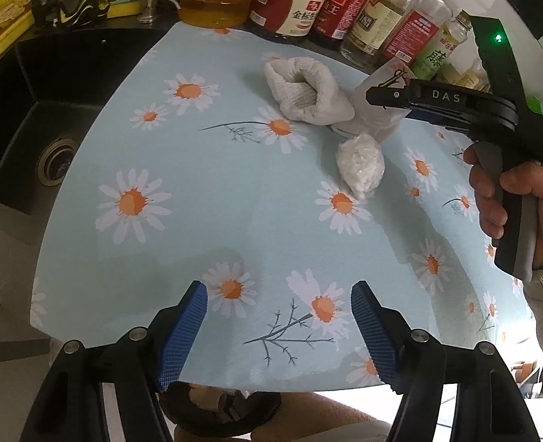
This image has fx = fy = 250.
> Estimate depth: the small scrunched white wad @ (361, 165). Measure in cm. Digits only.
20.9
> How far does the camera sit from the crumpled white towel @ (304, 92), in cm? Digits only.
22.7
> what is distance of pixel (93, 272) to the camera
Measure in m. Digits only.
0.150
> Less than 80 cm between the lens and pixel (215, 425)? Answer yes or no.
yes
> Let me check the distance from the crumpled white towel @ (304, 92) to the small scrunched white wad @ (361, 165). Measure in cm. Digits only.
9.4
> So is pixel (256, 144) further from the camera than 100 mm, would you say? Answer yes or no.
yes
